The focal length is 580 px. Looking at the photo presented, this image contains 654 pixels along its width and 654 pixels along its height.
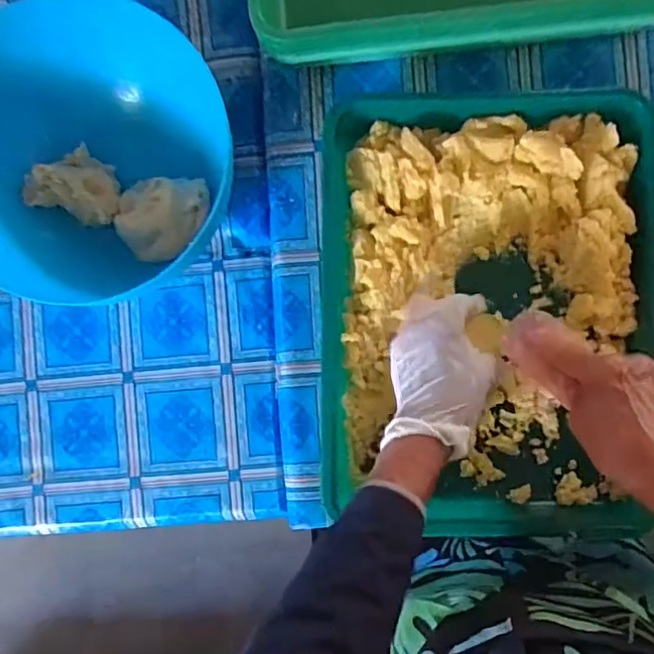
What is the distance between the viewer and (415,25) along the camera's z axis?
529mm

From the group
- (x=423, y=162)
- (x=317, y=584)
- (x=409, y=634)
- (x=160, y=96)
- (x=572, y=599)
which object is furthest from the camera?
(x=160, y=96)

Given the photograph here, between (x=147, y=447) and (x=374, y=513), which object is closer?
(x=374, y=513)

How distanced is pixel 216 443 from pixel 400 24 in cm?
40.7

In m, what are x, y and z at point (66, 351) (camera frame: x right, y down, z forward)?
(-0.249, 0.026, 0.577)

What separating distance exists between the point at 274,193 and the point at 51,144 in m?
0.204

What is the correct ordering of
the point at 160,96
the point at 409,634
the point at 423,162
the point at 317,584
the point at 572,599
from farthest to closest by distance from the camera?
the point at 160,96
the point at 423,162
the point at 409,634
the point at 572,599
the point at 317,584

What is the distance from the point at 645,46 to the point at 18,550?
1.415 m

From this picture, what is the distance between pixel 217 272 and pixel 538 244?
0.970 ft

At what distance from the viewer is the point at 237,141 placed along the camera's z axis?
0.581m

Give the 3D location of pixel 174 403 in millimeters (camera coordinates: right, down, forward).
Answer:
(-142, 75, 554)

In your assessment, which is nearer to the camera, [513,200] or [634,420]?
[634,420]

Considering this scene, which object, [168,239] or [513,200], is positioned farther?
[168,239]

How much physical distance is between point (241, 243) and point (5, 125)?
0.710 feet

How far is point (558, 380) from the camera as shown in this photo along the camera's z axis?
1.369 feet

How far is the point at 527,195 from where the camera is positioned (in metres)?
0.480

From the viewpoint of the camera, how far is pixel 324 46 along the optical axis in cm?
52.3

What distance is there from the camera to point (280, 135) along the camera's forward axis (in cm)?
54.6

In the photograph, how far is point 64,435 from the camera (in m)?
0.560

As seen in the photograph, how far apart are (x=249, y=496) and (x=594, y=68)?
496 mm

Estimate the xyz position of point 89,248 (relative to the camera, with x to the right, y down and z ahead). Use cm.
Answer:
(-22.3, -7.1, 57.7)

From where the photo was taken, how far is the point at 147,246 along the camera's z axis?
0.560 metres

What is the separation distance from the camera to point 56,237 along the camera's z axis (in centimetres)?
56.8
